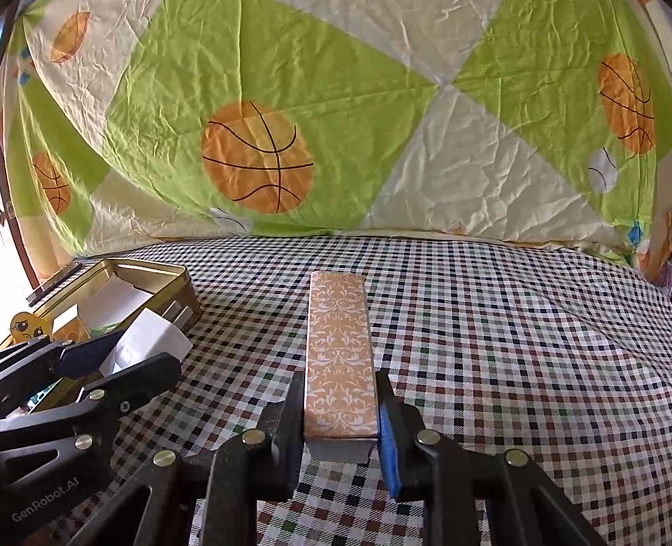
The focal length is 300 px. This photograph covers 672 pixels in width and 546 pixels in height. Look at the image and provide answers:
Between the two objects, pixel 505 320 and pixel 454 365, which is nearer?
pixel 454 365

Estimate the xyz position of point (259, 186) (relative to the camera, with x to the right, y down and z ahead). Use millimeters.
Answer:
(-99, -115, 369)

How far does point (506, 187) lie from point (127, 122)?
0.547 m

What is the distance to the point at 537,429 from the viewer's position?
13.6 centimetres

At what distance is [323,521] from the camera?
0.354 ft

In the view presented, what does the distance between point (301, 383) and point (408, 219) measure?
1.020 feet

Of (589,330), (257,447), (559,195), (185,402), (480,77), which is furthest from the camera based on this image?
(559,195)

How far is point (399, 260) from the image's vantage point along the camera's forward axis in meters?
0.343

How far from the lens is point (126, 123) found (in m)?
0.332

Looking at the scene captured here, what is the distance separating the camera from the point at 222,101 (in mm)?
316

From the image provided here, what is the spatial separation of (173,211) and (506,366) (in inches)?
19.45

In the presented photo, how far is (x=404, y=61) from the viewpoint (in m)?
0.272

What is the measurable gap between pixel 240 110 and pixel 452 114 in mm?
256

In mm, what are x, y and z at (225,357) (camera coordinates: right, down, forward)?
(-90, 67, 222)

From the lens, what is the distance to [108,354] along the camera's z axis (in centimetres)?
12.4

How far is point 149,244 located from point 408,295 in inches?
18.42

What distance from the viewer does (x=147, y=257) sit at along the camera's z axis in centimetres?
43.8

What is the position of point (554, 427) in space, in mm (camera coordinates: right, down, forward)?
(143, 95, 134)

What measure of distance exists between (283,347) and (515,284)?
24.3 cm

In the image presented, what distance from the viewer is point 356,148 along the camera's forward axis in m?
0.332

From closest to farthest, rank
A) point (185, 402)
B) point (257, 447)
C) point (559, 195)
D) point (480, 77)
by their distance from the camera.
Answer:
point (257, 447) → point (185, 402) → point (480, 77) → point (559, 195)

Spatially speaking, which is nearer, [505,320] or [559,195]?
[505,320]

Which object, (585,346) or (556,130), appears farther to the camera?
(556,130)
